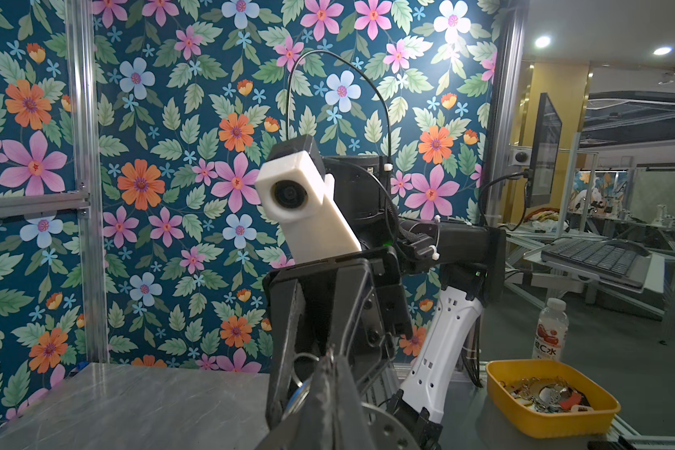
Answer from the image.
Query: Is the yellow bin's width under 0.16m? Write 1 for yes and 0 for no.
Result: 0
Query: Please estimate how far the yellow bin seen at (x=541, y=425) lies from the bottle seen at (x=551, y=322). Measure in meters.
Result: 0.299m
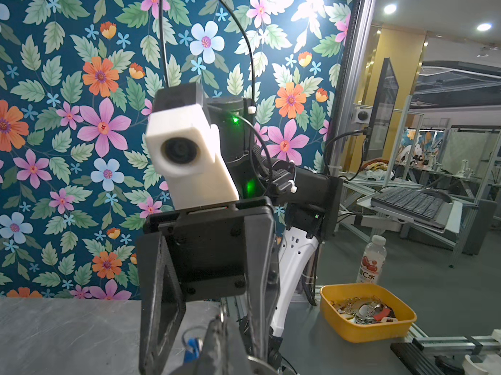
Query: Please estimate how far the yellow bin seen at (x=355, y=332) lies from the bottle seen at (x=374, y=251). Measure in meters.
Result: 0.309m
